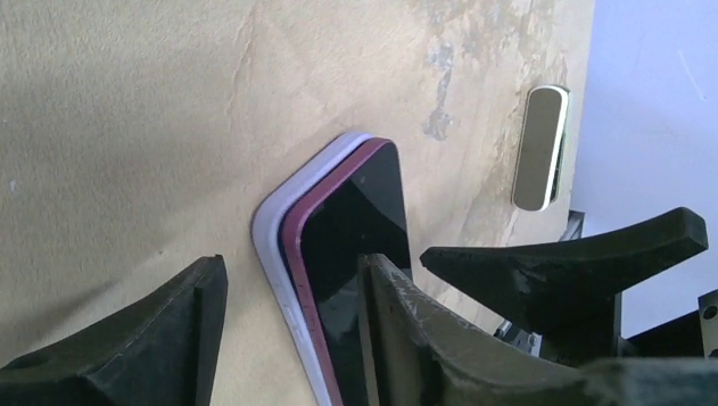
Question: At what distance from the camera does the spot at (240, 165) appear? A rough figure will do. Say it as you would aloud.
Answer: Seventeen centimetres.

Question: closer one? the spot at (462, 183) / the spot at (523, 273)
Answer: The spot at (523, 273).

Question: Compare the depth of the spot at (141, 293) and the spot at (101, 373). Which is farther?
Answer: The spot at (141, 293).

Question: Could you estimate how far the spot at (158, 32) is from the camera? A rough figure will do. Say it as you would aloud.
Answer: Thirteen centimetres.

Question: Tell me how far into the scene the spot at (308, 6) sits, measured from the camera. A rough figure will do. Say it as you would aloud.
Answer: Eighteen centimetres.

